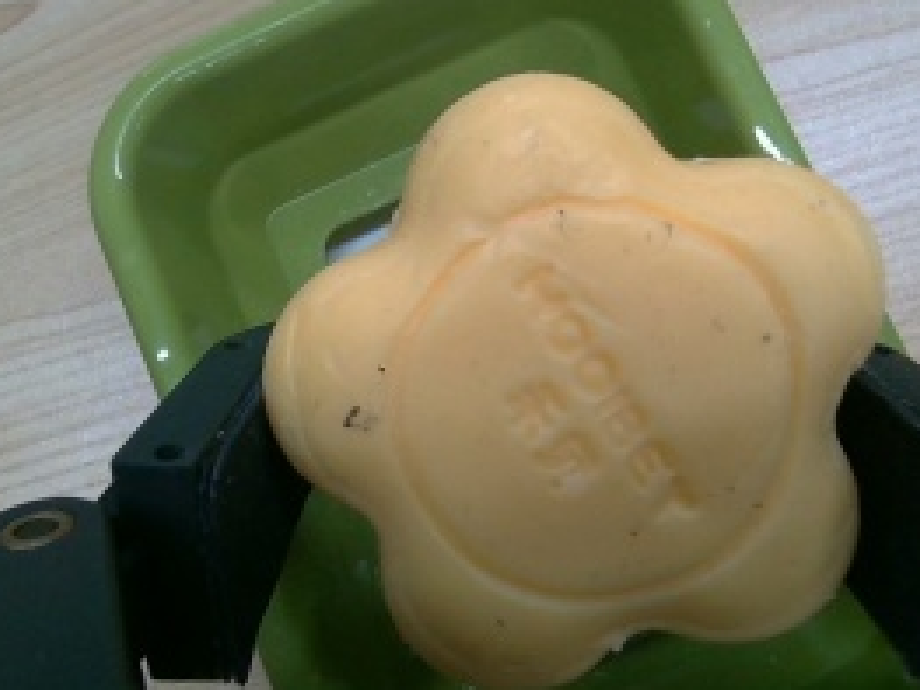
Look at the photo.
Q1. how far away is the yellow flower-shaped soap from the camera in this shot
A1. 5.9 cm

Q2. Any idea how wide the yellow flower-shaped soap is?
A2. 5.4 cm

